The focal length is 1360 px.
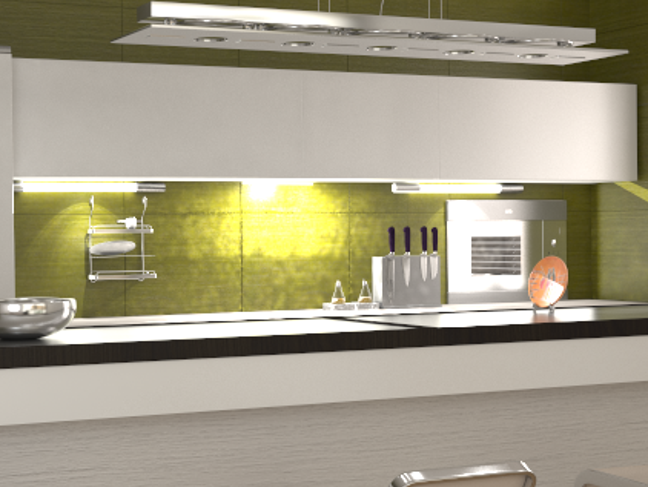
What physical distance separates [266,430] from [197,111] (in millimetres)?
1690

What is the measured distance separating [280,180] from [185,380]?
2.14m

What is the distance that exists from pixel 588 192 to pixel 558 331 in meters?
2.50

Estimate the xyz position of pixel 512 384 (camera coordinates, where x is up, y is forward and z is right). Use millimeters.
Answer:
(-420, 4114, 554)

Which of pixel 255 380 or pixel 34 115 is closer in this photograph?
pixel 255 380

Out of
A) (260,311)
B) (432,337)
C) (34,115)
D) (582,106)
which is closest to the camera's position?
(432,337)

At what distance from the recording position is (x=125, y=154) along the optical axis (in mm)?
5079

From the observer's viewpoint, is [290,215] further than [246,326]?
Yes

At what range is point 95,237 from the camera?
537cm

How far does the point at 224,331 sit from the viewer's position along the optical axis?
395cm

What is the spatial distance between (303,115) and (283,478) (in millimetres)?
1903

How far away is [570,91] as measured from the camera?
610 centimetres

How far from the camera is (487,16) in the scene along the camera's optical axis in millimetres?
6296

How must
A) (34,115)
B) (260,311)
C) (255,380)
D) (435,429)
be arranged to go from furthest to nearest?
1. (260,311)
2. (34,115)
3. (435,429)
4. (255,380)

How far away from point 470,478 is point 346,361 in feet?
2.28

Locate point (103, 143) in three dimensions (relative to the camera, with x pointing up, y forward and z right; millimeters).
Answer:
(373, 5037, -822)

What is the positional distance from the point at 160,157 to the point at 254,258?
0.76 m

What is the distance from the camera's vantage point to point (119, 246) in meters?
5.26

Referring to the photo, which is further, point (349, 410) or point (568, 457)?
point (568, 457)

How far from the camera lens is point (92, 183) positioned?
210 inches

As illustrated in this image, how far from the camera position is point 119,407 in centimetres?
350

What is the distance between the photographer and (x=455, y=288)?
20.3 ft

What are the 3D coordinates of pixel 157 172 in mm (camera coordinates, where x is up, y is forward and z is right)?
(269, 5145, -634)
